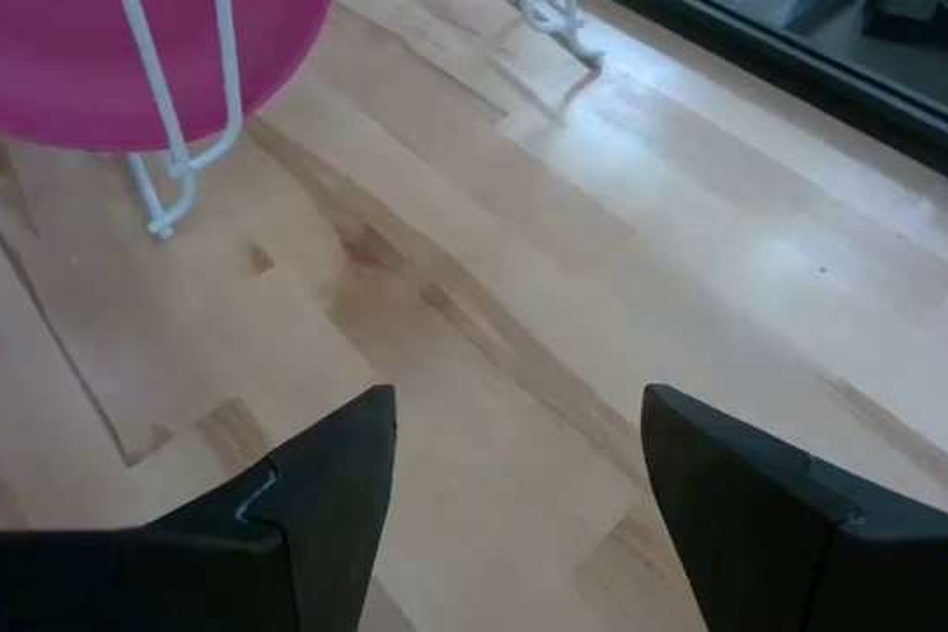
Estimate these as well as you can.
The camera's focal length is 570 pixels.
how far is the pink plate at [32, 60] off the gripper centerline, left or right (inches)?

Maybe 7.3 in to the left.

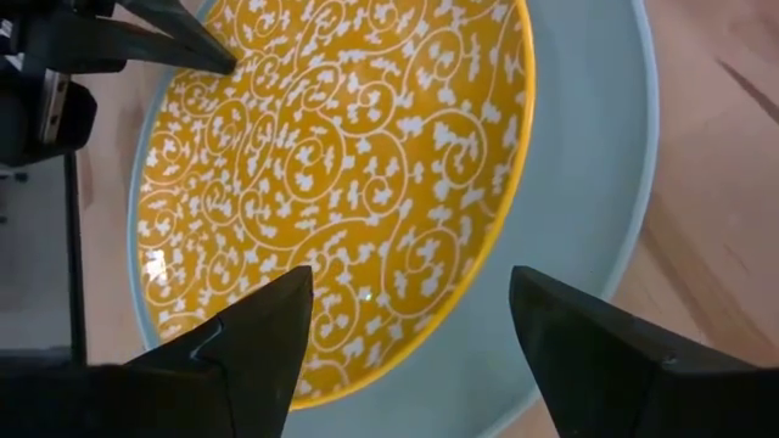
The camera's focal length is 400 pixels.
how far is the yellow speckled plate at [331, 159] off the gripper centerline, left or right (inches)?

Maybe 1.3 in to the left.

